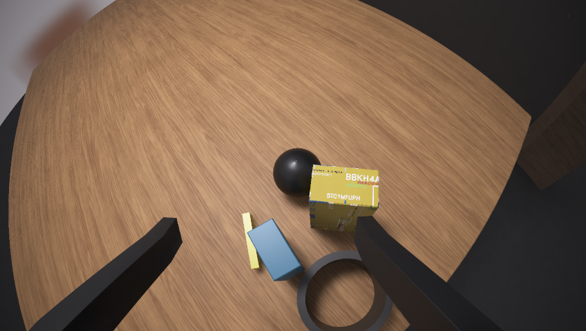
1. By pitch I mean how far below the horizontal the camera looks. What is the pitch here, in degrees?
About 63 deg.
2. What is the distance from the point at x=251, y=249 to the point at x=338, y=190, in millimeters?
About 130 mm.
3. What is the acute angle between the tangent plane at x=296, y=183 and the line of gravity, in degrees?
About 42 deg.
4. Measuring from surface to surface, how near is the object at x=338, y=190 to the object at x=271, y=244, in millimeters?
About 31 mm.
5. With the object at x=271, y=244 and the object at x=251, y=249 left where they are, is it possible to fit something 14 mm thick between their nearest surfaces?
No.
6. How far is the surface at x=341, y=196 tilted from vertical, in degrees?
About 90 deg.
